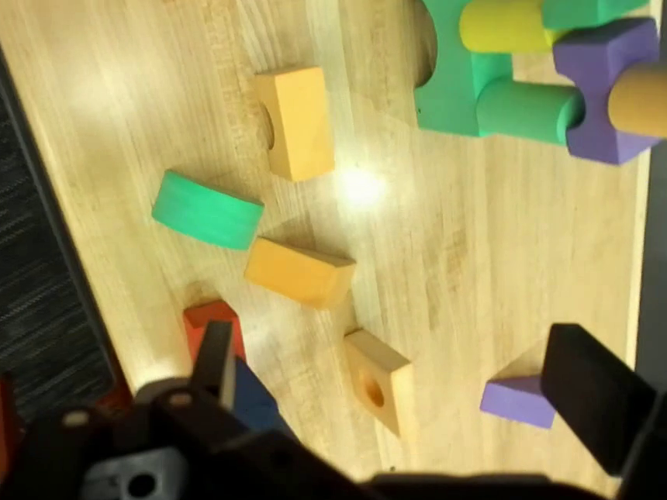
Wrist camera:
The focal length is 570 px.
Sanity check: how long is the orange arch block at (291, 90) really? 7.6 cm
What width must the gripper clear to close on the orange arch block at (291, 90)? 4.1 cm
